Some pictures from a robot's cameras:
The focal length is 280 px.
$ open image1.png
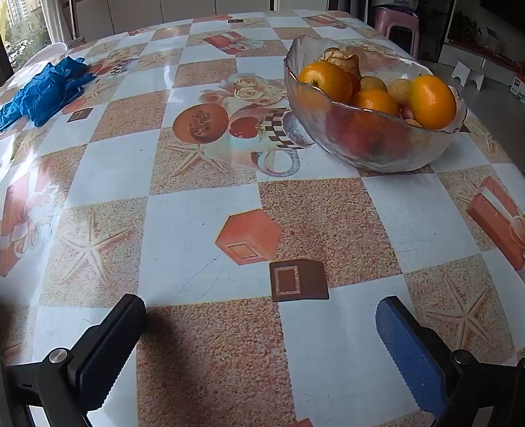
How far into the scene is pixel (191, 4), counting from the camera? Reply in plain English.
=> Around 43.2 in.
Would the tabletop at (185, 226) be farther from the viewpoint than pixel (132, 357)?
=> Yes
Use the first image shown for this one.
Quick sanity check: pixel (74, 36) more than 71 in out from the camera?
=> No
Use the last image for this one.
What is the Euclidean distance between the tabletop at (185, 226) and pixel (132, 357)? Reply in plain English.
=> My estimate is 2.8 in.
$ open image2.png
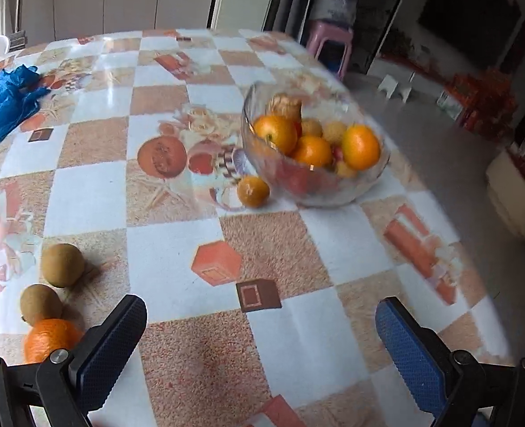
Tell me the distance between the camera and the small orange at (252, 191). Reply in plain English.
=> Depth: 7.5 in.
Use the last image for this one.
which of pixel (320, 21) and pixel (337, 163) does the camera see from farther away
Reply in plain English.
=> Pixel (320, 21) is the farther one.
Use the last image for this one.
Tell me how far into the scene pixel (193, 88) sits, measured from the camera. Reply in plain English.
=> It's roughly 11.5 in from the lens.
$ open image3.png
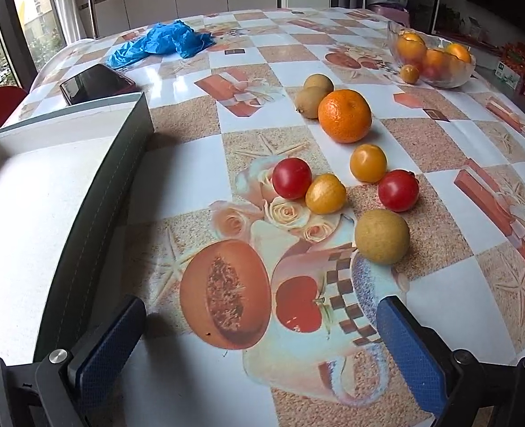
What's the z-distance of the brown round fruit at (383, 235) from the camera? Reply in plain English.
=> It's about 4.5 in away.
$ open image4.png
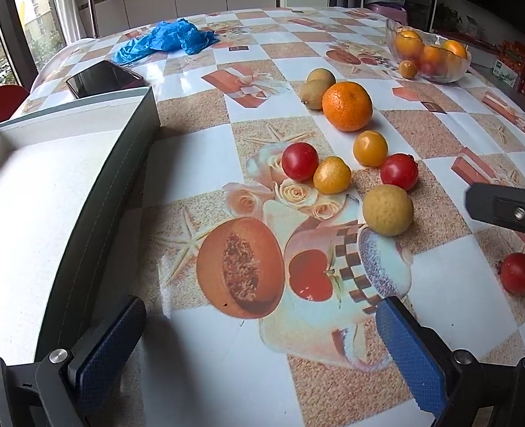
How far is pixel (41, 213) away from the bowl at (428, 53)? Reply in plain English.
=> I get 15.8 in.
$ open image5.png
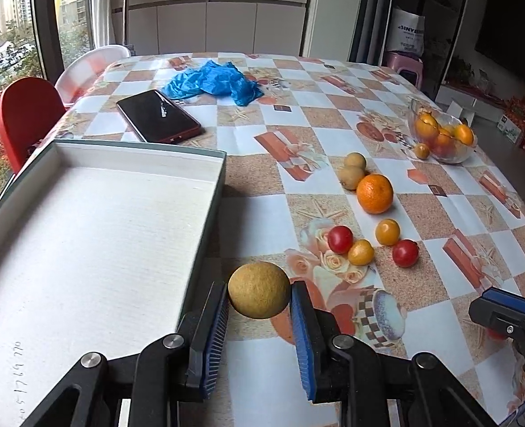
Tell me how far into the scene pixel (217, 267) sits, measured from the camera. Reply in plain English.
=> 7.9 in.
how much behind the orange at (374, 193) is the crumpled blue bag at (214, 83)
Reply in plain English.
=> It's 6.0 in farther away.
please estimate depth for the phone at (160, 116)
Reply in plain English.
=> 13.1 in from the camera.
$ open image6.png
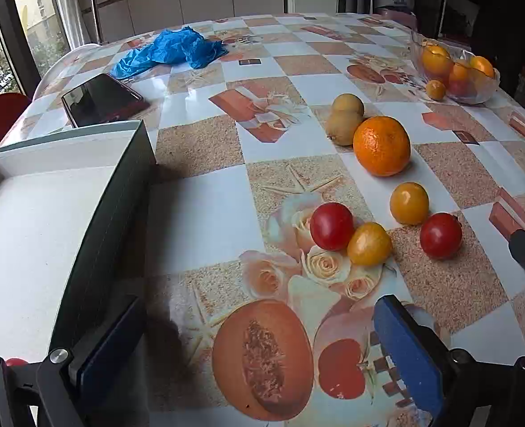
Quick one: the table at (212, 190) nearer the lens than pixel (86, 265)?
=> No
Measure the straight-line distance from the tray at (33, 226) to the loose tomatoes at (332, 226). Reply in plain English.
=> Roughly 7.6 in.
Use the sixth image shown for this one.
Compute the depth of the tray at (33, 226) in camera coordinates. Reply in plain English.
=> The tray at (33, 226) sits about 5.7 in away.
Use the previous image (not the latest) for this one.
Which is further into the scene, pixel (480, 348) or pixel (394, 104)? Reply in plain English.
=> It's pixel (394, 104).
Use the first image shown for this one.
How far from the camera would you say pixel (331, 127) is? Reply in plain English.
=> 5.4 in from the camera.
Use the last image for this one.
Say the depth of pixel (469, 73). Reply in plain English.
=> Around 7.9 in.
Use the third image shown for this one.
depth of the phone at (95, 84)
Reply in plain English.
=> Somewhere near 10.3 in.
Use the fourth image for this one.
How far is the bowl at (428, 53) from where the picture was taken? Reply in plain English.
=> 9.3 in or so.
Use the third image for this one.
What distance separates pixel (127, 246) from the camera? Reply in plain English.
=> 5.3 in or so.
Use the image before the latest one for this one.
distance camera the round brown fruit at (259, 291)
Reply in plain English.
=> The depth is 4.2 in.
